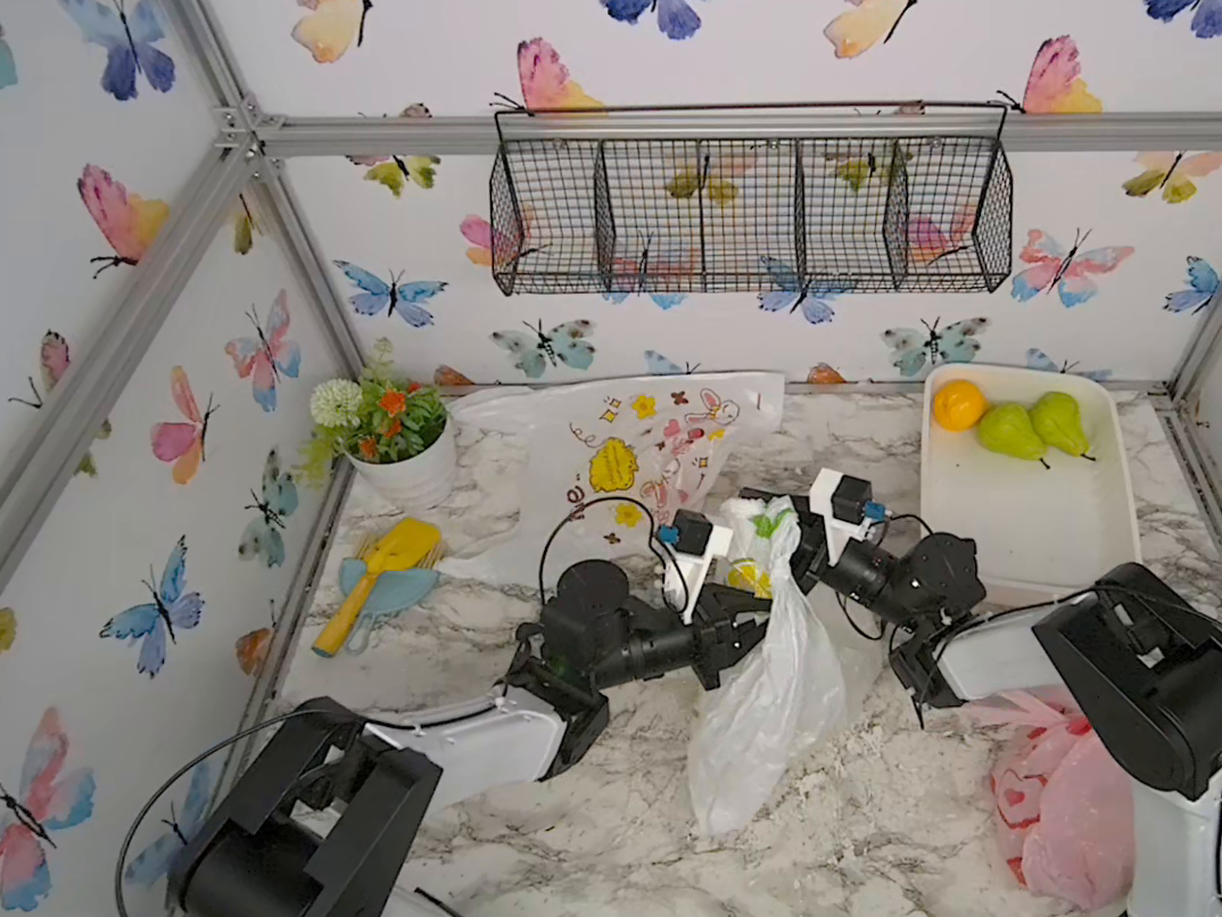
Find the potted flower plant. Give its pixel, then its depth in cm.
(396, 437), 101.1 cm
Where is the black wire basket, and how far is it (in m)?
(605, 199), 0.993 m
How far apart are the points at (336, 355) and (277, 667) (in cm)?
42.2
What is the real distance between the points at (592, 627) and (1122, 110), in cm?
80.6
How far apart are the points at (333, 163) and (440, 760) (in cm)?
77.7
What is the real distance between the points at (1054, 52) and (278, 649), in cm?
111.1
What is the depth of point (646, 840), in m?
0.846
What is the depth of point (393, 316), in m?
1.170
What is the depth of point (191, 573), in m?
0.892
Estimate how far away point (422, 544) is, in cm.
105.7
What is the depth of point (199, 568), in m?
0.895
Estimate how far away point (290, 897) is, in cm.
43.8
